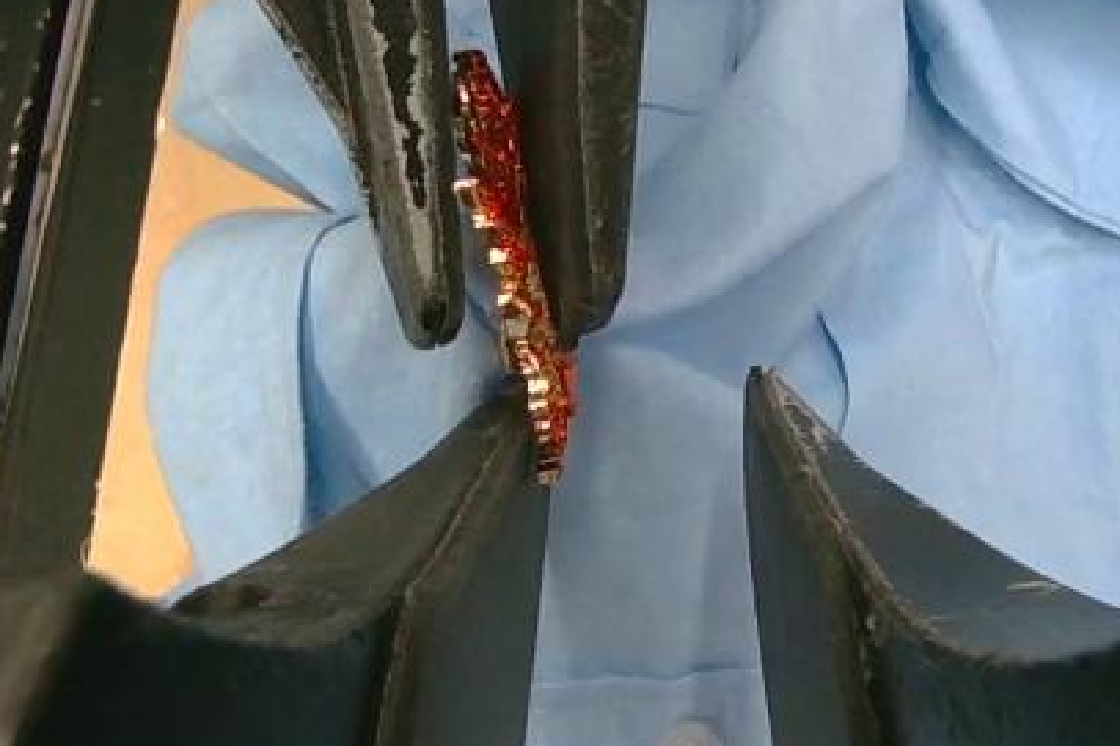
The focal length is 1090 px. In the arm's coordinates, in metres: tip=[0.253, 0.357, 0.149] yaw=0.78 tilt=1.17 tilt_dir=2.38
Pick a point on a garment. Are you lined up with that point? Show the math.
Garment: at (1102, 183)
Going straight down, the gripper lands at: (644, 397)
Offset right in the image ≈ 0.110 m
Offset up in the image ≈ 0.077 m
Image right, in the arm's axes = (cos(yaw), sin(yaw)) = (cos(0.78), sin(0.78)) = (0.711, 0.703)
Image up, in the arm's axes = (-sin(yaw), cos(yaw)) = (-0.703, 0.711)
Move = offset right * image right + offset up * image up = 0.110 * (0.711, 0.703) + 0.077 * (-0.703, 0.711) = (0.024, 0.132) m
New position = tip + move = (0.253, 0.357) + (0.024, 0.132) = (0.277, 0.489) m
Length of the move = sqrt(0.024^2 + 0.132^2) = 0.134 m
Lined up (within 0.02 m)? 0.134 >= 0.02, so no
